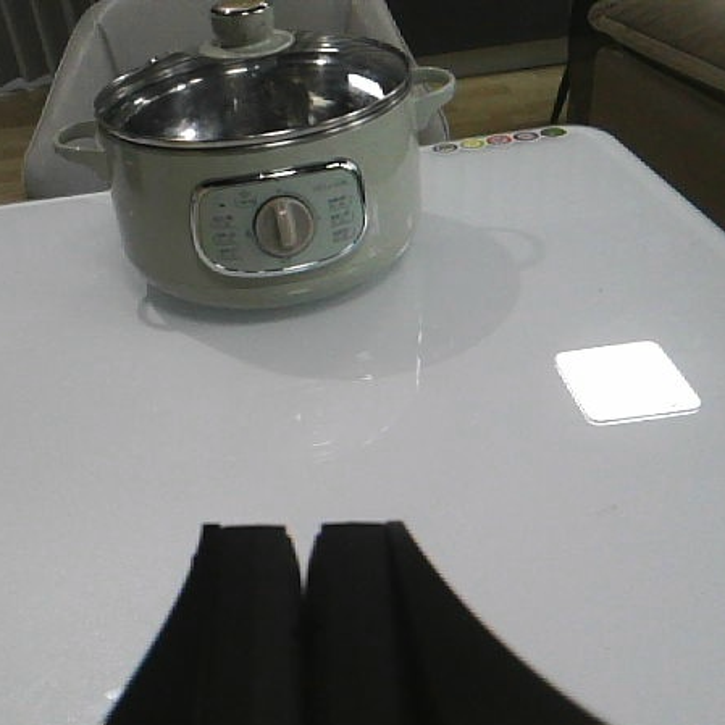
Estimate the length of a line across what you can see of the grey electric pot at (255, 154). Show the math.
Physical span ≈ 25.3 cm
Edge pixels: (96, 103), (415, 219)
Apparent span = √((415 − 96)² + (219 − 103)²) = 339 px
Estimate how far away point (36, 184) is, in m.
0.87
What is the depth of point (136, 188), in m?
0.55
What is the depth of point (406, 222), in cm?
59.9
